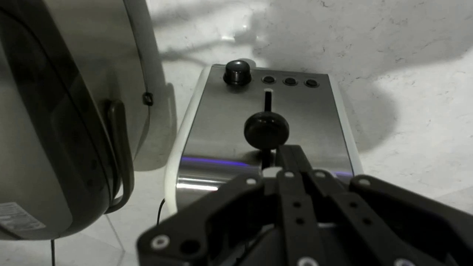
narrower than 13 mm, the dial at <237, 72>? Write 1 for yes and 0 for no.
0
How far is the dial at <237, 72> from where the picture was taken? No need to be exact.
About 27 cm from the camera.
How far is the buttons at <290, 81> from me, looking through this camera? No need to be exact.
Approximately 28 cm.
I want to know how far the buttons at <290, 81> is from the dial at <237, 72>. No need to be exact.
They're about 6 cm apart.
